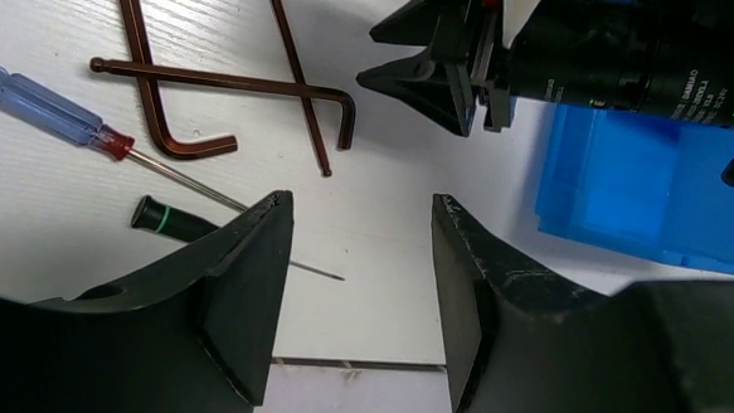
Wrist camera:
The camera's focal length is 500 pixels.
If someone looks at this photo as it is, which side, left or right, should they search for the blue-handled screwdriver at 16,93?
Left
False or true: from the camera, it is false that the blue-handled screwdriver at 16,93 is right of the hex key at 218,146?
True
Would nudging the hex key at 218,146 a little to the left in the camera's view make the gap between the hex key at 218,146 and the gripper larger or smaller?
Larger
